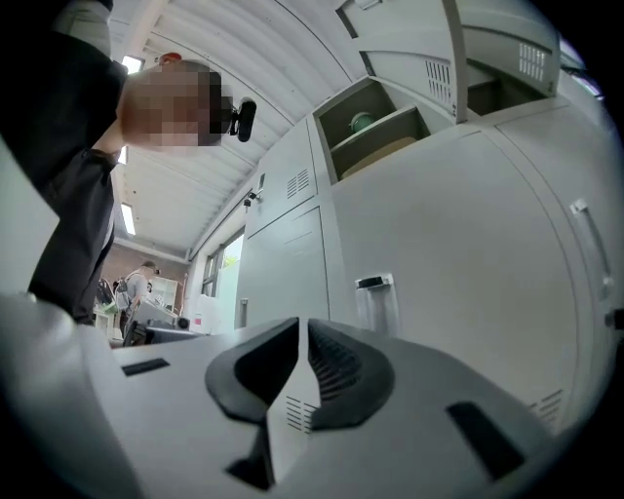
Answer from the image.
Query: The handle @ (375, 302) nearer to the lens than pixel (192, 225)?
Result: Yes
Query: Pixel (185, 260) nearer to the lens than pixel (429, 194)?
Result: No
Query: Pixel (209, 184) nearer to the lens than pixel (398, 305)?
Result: No
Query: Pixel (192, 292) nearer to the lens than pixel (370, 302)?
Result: No
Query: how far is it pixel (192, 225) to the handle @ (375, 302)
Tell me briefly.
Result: The 3D distance between pixel (192, 225) and the handle @ (375, 302) comes to 358.1 cm.
